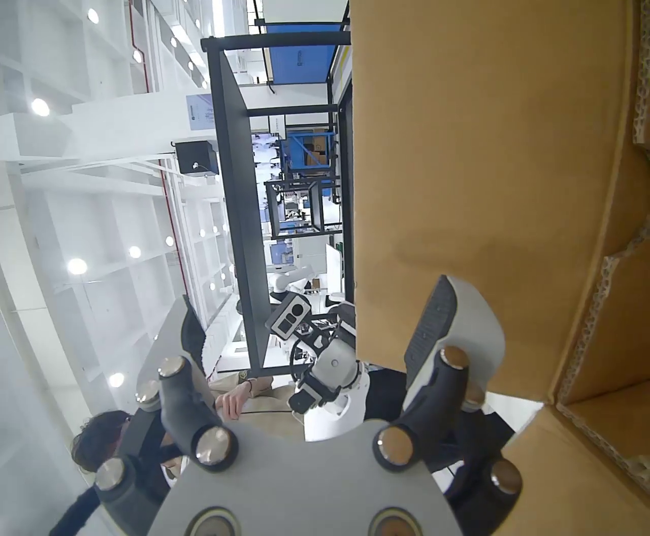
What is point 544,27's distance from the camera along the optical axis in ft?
0.253

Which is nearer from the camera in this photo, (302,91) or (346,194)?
(346,194)

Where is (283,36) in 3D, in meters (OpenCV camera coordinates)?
(-0.070, -0.448, 0.440)

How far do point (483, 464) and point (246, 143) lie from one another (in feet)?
2.678

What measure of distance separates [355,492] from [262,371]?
0.636 m

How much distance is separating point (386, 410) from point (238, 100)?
3.188 ft

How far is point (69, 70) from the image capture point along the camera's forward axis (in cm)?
268.0

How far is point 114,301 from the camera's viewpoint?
360.2cm

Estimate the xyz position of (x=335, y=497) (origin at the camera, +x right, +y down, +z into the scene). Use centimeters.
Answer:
(0.3, 4.9, 5.1)

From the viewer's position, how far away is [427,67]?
0.351 ft

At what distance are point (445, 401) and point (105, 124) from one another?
419.7cm

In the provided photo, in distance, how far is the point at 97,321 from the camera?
10.831ft

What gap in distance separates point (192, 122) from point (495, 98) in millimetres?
3665

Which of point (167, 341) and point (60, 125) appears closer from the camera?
point (167, 341)

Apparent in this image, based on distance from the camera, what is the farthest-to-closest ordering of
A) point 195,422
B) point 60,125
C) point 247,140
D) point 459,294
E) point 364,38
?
point 60,125, point 247,140, point 364,38, point 459,294, point 195,422

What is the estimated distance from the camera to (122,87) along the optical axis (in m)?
3.450

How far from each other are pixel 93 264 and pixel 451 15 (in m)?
4.612

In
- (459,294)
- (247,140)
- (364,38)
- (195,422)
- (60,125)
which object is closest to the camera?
(195,422)

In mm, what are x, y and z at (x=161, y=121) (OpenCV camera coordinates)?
(-1935, -1799, 2843)

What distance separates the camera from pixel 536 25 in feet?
0.255

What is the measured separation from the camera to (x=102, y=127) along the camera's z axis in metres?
2.779

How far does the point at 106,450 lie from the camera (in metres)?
0.715

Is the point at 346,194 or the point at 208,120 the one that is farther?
the point at 208,120
